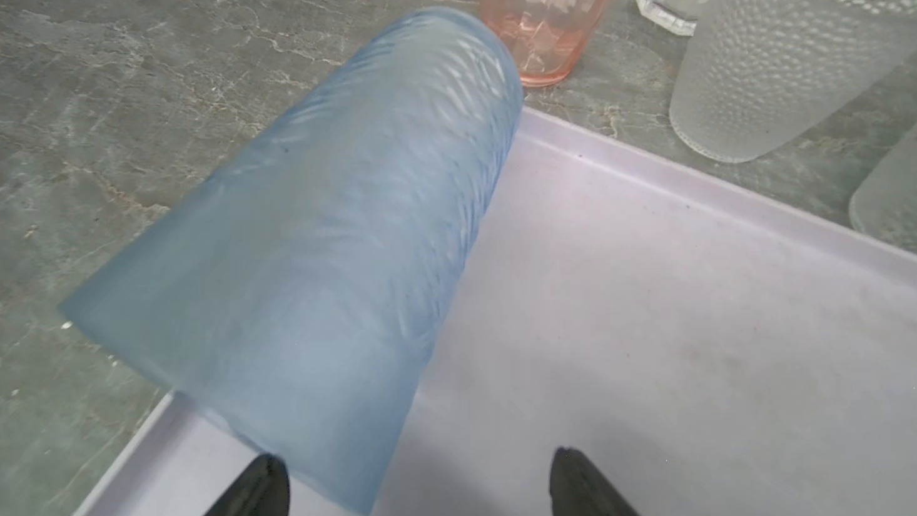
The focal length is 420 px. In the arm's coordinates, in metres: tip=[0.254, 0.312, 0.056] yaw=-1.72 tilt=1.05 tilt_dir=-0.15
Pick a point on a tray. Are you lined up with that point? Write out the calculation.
Tray: at (787, 379)
Going straight down, the gripper lands at: (412, 489)
Gap right in the picture ≈ 0.137 m
Gap up in the picture ≈ 0.031 m
Picture right, in the arm's axes = (cos(yaw), sin(yaw)) = (cos(-1.72), sin(-1.72)) = (-0.149, -0.989)
Picture up, in the arm's axes = (-sin(yaw), cos(yaw)) = (0.989, -0.149)
Move = gap right · picture right + gap up · picture up = 0.137 · (-0.149, -0.989) + 0.031 · (0.989, -0.149) = (0.010, -0.140) m
New position = tip + move = (0.254, 0.312) + (0.010, -0.140) = (0.264, 0.172) m
Distance to move = √(0.010² + (-0.140)²) = 0.140 m
Lined up (within 0.02 m)? 0.140 ≥ 0.02, so no
